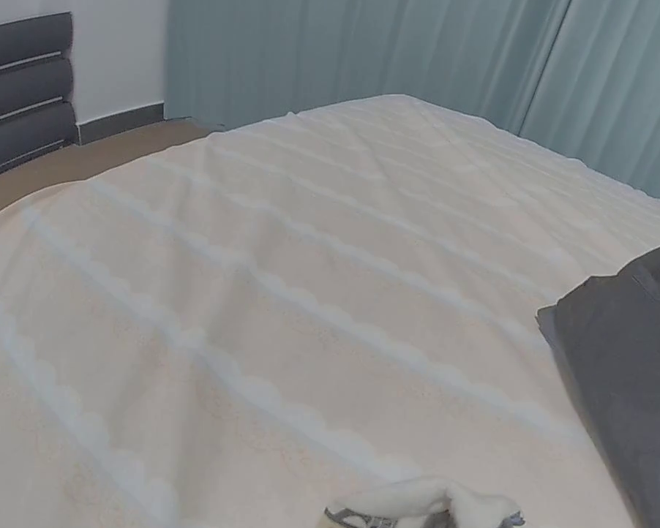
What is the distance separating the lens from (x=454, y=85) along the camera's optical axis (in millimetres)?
1228

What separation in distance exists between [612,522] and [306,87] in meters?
1.683

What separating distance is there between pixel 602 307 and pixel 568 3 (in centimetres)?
120.0

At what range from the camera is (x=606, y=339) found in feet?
0.644

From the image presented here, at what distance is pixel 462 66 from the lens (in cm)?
118.3

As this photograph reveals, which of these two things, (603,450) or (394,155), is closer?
(603,450)

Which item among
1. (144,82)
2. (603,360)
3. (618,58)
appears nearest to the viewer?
(603,360)

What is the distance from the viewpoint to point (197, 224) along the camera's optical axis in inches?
13.50

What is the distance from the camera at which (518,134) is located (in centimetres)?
115.6

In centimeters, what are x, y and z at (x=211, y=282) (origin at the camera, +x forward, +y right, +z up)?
(27.9, -8.5, -1.2)

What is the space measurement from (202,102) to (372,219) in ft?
5.938

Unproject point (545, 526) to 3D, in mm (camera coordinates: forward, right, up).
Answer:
(138, 98, -131)

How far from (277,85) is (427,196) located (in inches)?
55.30

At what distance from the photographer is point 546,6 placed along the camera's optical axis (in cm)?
94.2

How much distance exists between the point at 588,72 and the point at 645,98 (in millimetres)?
202

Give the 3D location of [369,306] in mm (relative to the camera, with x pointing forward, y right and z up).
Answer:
(272, 27, -30)

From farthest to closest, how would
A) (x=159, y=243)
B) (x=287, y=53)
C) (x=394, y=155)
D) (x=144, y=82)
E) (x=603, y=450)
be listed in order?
1. (x=144, y=82)
2. (x=287, y=53)
3. (x=394, y=155)
4. (x=159, y=243)
5. (x=603, y=450)

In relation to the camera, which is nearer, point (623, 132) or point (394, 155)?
point (394, 155)

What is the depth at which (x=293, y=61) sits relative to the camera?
5.024 feet

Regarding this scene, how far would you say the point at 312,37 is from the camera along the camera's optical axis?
1.440 m

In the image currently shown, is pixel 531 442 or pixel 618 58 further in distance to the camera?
pixel 618 58

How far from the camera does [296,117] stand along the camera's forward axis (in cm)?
67.7

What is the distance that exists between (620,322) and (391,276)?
0.584ft
